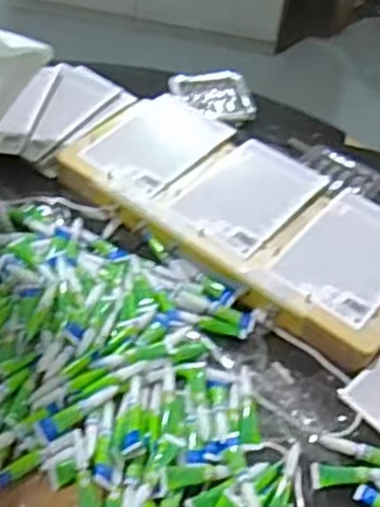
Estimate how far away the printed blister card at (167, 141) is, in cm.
88.9
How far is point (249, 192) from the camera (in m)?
0.819
